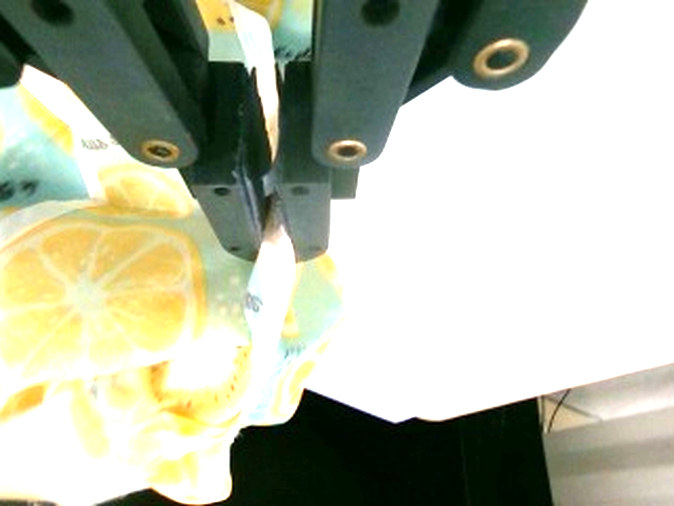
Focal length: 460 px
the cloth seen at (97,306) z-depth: 4.5 inches
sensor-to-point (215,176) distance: 3.1 inches
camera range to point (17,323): 4.5 inches
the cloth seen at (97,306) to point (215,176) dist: 2.4 inches
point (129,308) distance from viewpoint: 4.6 inches
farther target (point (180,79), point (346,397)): point (346,397)
